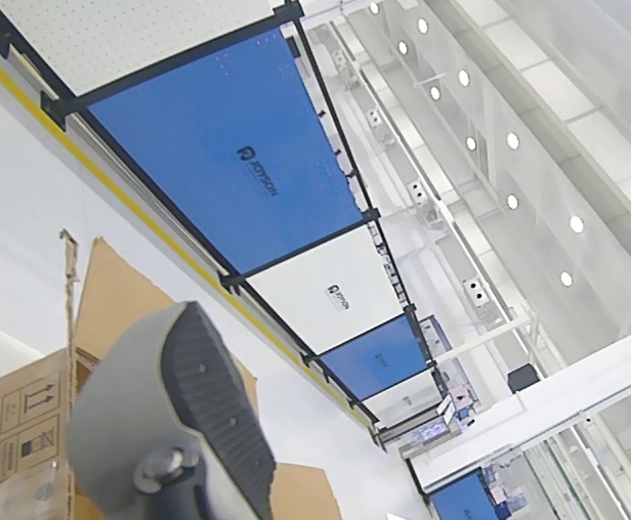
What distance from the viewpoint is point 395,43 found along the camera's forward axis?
1145.9cm

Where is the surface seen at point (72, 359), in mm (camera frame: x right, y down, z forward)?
(-179, 76, 412)

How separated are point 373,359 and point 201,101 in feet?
10.472

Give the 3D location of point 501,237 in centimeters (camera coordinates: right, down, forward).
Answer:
(388.2, -52.5, 998.9)

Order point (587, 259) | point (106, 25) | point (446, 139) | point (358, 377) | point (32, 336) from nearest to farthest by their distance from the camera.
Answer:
1. point (32, 336)
2. point (106, 25)
3. point (358, 377)
4. point (587, 259)
5. point (446, 139)

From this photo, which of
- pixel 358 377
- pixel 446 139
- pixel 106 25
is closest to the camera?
pixel 106 25

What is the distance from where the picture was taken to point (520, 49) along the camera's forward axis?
8.906 metres

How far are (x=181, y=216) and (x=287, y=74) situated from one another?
1.079 meters

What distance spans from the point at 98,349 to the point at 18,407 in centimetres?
6.8

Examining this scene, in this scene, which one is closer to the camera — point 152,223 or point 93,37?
point 93,37

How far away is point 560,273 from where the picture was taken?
9259mm

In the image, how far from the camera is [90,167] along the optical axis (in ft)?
8.685

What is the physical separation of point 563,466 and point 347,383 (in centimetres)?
543.9

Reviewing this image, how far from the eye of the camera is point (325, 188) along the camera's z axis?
3303 mm

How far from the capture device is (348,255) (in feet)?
12.620

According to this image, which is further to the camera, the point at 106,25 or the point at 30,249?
the point at 106,25

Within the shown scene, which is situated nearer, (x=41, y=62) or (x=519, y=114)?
(x=41, y=62)

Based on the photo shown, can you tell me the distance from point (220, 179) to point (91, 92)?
29.09 inches

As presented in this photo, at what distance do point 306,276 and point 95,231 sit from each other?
1.737 m

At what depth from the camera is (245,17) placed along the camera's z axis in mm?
2454

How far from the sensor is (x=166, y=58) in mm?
2526

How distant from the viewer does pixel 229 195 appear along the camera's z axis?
3183mm

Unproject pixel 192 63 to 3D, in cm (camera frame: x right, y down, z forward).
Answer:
(-55.0, -89.8, 256.2)
